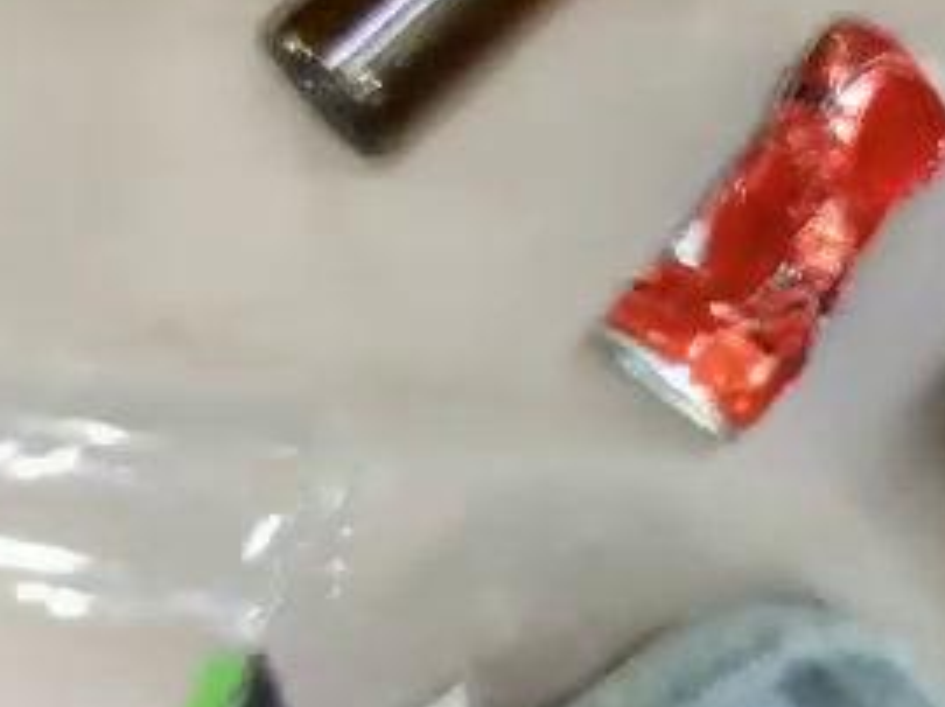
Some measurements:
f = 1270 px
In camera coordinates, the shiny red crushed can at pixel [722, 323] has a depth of 0.331 m.
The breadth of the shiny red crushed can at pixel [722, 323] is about 0.043 m.
